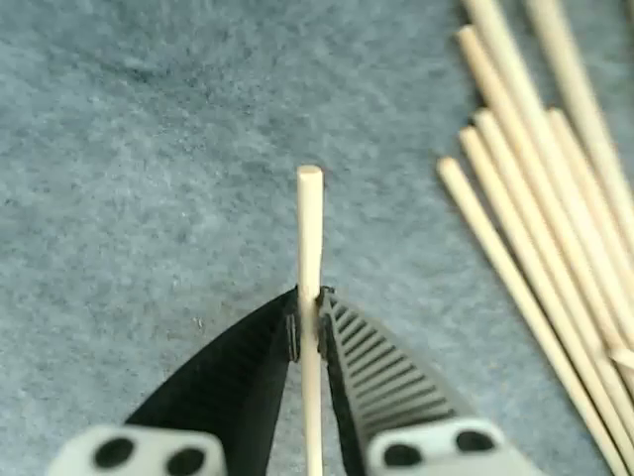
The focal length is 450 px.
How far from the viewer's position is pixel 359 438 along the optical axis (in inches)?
3.11

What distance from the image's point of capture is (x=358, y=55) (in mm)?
121

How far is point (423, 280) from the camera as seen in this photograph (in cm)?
15.9

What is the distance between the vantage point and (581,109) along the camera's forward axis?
12.4cm

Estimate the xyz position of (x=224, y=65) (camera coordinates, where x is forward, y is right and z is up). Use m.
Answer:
(0.124, -0.026, 0.048)

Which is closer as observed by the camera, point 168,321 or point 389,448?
point 389,448

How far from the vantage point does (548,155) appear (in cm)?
12.9

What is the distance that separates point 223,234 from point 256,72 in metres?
0.055

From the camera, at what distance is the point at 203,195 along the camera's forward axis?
0.145m

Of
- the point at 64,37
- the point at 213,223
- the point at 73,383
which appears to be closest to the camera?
the point at 64,37

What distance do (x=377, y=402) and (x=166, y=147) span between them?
0.097m

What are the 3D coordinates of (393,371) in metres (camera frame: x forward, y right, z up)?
(0.096, 0.016, -0.028)

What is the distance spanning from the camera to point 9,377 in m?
0.195

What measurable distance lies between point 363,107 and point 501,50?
1.51 inches

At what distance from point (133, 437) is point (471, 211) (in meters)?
0.111

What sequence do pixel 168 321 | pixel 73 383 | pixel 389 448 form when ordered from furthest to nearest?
pixel 73 383, pixel 168 321, pixel 389 448

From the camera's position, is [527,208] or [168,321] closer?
[527,208]

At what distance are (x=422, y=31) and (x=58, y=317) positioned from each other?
164mm

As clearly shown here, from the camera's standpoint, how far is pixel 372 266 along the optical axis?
0.157 metres

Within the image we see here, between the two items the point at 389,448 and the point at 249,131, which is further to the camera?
the point at 249,131

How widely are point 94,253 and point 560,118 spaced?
155 mm

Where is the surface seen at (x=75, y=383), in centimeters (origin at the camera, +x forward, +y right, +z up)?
(19.5, -10.4, -6.2)

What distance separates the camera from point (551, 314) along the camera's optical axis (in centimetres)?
16.1
